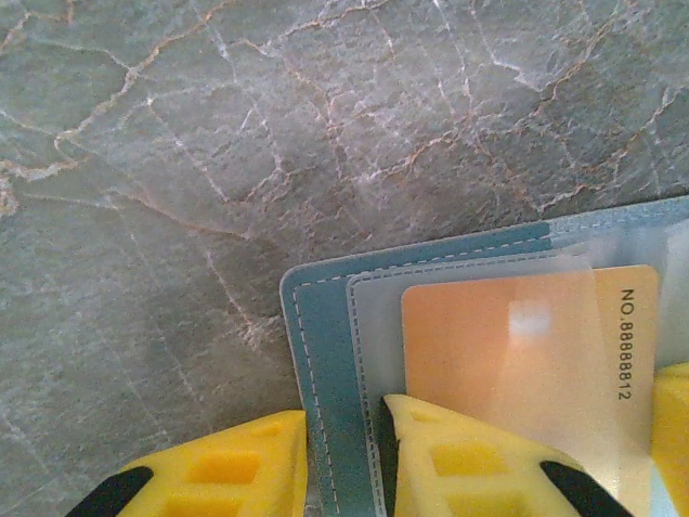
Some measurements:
Q1. What distance separates the orange-gold credit card at x=506, y=354 from the camera?
A1. ~9.1 cm

Q2. how about the spot at x=321, y=168, is it farther than 3.6 cm from the camera
True or false?
A2. true

Q3. I'd like the distance from the camera to the spot at x=502, y=327.
A3. ~9.1 cm

Q4. How far away from the viewer does the spot at x=154, y=154 sit?
A4. ~8.0 cm

Q5. quick q: the spot at x=403, y=51 under 4.3 cm from the cam? True or false?
A5. false

